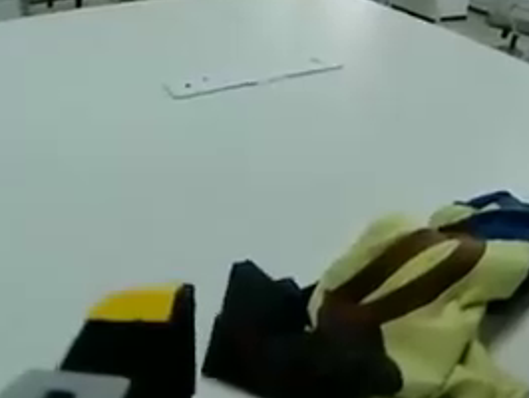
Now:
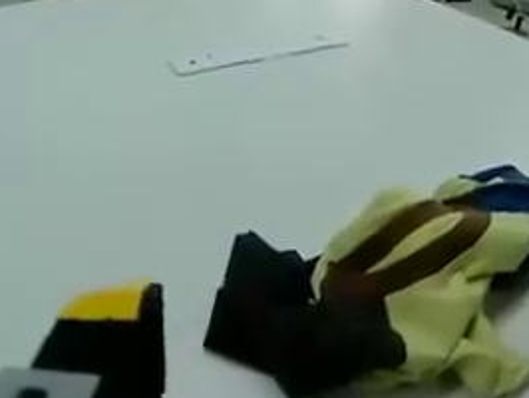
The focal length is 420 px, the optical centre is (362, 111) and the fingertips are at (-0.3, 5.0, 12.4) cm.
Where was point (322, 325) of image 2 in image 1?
[319, 352]
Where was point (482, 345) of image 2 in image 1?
[476, 371]
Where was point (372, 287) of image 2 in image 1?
[368, 316]
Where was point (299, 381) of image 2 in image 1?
out of view
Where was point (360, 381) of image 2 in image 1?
out of view
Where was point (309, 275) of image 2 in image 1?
[305, 303]
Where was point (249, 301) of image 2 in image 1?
[246, 329]
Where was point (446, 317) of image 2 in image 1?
[441, 344]
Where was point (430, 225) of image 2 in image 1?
[426, 254]
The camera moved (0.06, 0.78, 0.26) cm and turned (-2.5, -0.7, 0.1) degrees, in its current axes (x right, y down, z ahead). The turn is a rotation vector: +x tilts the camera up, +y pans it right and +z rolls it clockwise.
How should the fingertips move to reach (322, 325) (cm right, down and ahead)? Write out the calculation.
In image 1: (319, 352)
Lens distortion: too large to triangulate
Depth by eye ≈ 20.7 cm
Right of the camera ≈ -2.2 cm
Down from the camera ≈ 11.6 cm
Offset = (right, down, depth) − fingertips = (-2.2, 11.6, 20.7) − (-0.3, 5.0, 12.4) = (-1.9, 6.6, 8.3) cm
Between the fingers? no
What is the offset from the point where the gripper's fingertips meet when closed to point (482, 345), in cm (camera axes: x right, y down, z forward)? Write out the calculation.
In image 1: (476, 371)
Lens distortion: too large to triangulate
Depth by eye ≈ 22.1 cm
Right of the camera ≈ 7.3 cm
Down from the camera ≈ 14.3 cm
Offset = (right, down, depth) − fingertips = (7.3, 14.3, 22.1) − (-0.3, 5.0, 12.4) = (7.6, 9.3, 9.7) cm
Between the fingers? no
